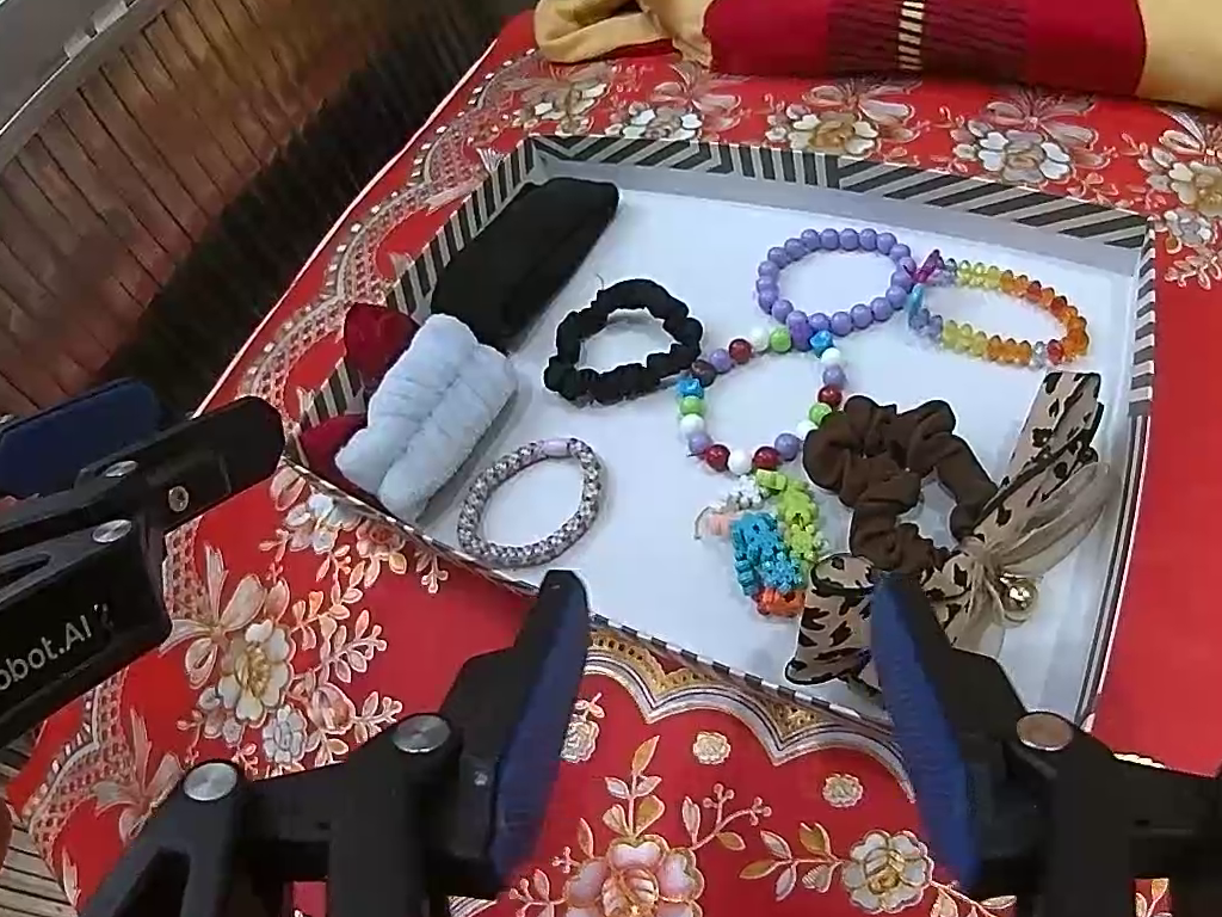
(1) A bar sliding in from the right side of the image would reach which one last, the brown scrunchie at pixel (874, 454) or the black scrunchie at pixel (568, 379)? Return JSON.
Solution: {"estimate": "the black scrunchie"}
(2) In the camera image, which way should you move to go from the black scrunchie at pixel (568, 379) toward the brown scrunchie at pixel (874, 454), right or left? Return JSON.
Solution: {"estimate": "right"}
